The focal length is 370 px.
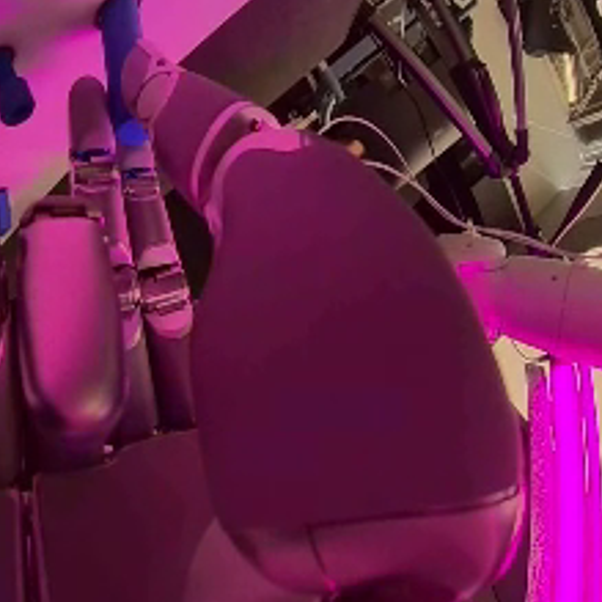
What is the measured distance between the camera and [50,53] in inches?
4.13

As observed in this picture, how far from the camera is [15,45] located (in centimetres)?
8.6

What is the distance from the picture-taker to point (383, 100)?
1412 millimetres

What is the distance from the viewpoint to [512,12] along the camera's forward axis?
19.24 inches

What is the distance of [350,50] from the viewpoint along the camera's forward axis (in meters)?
1.188

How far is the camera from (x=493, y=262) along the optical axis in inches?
17.89

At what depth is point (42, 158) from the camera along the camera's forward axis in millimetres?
169

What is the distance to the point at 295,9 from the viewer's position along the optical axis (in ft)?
0.939
